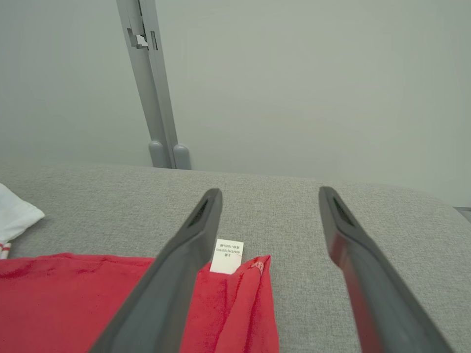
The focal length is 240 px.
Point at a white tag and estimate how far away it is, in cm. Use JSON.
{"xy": [228, 256], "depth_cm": 22.8}
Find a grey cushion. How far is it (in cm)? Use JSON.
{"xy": [388, 235], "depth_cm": 28.3}
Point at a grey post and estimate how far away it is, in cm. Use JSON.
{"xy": [148, 83], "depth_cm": 56.5}
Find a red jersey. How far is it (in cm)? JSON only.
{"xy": [69, 298], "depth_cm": 18.7}
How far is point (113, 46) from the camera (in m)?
0.518
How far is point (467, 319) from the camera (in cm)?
21.0
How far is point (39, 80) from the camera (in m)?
0.565
